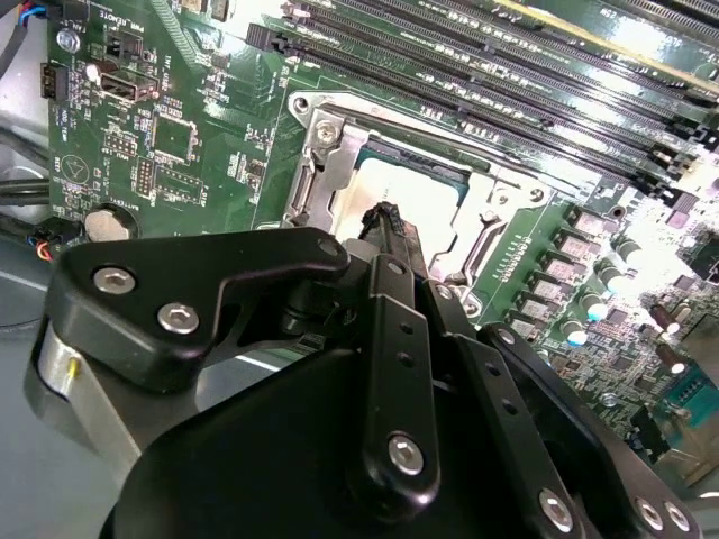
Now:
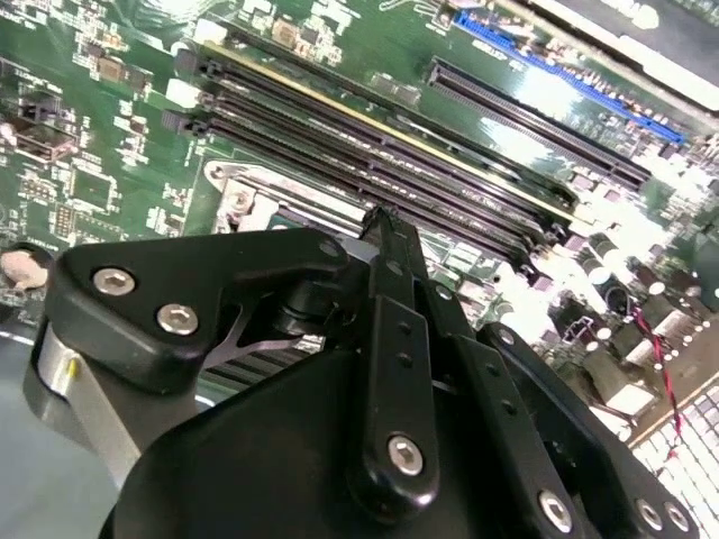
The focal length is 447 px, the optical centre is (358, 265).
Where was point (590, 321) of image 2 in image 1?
out of view
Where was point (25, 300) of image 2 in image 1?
hidden
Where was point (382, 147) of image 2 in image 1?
[484, 56]
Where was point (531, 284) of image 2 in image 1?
[670, 205]
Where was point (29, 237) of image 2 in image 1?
[112, 197]
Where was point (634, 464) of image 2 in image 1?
on the gripper
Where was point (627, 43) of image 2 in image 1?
out of view
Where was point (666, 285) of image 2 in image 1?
out of view
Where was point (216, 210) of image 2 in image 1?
[300, 149]
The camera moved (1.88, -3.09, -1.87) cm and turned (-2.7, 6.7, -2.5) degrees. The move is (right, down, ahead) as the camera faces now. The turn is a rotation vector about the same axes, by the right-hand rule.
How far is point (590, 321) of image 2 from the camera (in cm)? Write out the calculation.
In image 1: out of view, so can't triangulate
Depth by eye: about 19.5 cm
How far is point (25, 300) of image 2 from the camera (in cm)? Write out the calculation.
In image 1: hidden, so can't triangulate
Depth by eye: about 21.3 cm
